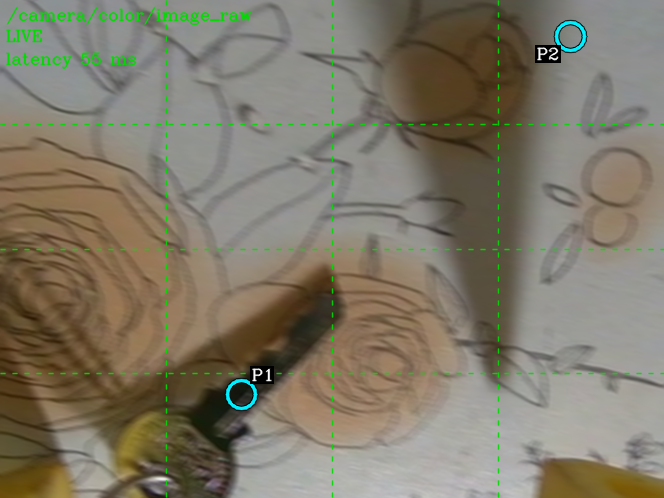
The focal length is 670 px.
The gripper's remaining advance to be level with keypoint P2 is 1.5 centimetres.
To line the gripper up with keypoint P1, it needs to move 0.9 centimetres left.
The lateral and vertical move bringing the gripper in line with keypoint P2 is 3.2 centimetres right and 6.0 centimetres up.
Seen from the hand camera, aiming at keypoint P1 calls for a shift up.
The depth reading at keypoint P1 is 8.6 centimetres.
